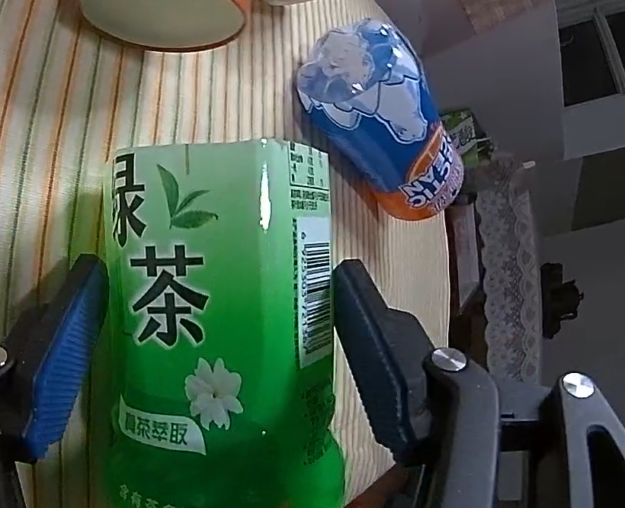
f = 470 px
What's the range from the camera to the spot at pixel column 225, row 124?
18.7 centimeters

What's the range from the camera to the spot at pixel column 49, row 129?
11.4 centimeters

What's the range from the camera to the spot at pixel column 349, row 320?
11.2 centimeters

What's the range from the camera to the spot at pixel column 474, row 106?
81.7 centimeters

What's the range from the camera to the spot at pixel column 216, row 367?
9.5 centimeters

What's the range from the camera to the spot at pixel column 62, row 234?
11.8 centimeters

